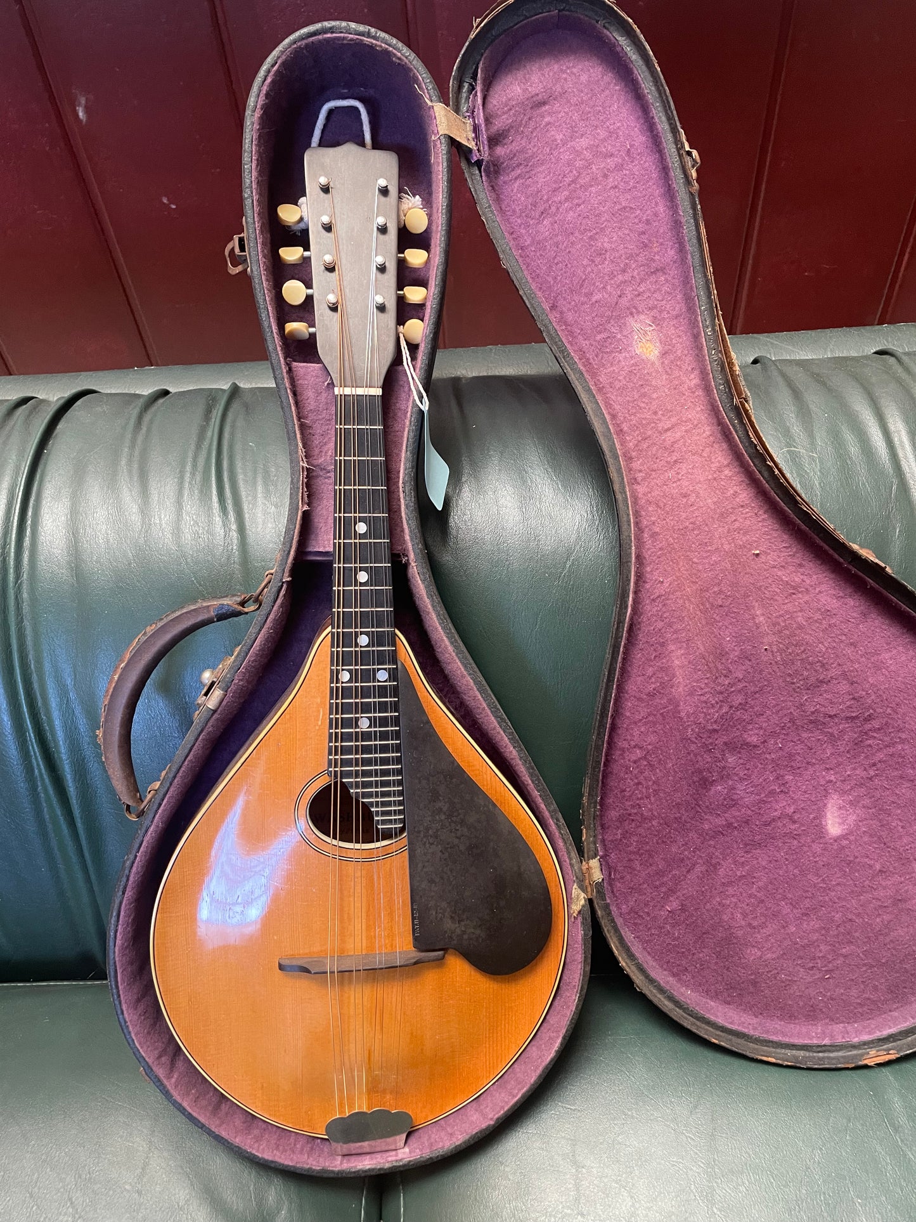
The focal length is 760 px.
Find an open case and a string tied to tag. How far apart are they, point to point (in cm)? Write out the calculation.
Open case: at (308, 588), depth: about 48.8 cm
String tied to tag: at (429, 449), depth: about 51.4 cm
Offset in the image plane: about 12.3 cm
Depth offset = 51.4 - 48.8 = 2.6 cm
Total distance = sqrt(offset in the image plane^2 + depth offset^2) = sqrt(12.3^2 + 2.6^2) = 12.6 cm
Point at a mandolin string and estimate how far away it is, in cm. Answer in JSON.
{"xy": [335, 665], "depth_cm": 45.6}
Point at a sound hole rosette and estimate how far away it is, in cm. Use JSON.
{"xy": [340, 843], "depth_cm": 45.3}
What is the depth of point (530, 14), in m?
0.528
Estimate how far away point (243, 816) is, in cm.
44.9
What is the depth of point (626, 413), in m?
0.530
